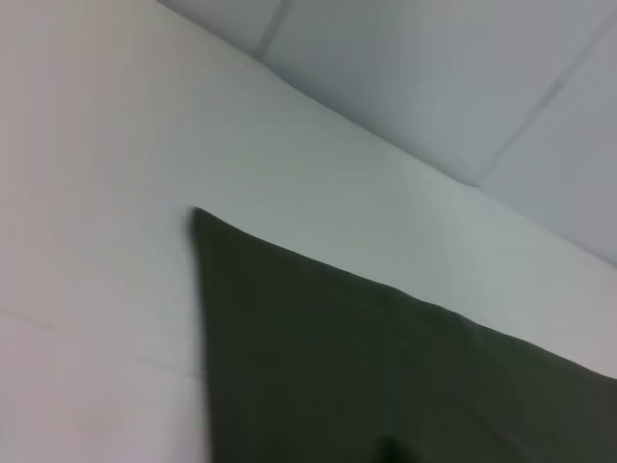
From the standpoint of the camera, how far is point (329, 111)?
0.793 m

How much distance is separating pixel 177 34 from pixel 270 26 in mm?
129

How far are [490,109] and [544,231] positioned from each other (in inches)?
8.81

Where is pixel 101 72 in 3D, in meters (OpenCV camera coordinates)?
(-0.171, -0.138, 0.505)

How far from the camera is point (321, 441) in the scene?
0.315m

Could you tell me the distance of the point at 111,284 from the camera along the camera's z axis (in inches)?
12.60

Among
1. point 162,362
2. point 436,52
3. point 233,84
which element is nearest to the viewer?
point 162,362

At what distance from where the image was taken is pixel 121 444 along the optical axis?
252 millimetres

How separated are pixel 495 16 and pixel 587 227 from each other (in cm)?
39.5

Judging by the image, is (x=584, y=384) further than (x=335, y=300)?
Yes

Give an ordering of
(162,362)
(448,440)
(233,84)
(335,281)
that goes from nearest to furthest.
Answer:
(162,362) < (448,440) < (335,281) < (233,84)

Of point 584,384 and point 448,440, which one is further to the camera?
point 584,384

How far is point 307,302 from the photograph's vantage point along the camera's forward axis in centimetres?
40.9

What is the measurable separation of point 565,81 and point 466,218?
252mm

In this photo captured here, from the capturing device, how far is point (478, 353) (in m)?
0.489

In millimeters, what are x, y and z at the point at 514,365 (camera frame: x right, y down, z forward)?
(182, 112, 508)

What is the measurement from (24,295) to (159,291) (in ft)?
0.242

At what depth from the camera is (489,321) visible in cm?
54.8

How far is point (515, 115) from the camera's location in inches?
33.08

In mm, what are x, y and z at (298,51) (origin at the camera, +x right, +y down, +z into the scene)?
(-5, -241, 775)

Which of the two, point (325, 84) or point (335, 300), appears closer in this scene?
point (335, 300)

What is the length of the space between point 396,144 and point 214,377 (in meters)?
0.605

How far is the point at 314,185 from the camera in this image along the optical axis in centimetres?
57.2
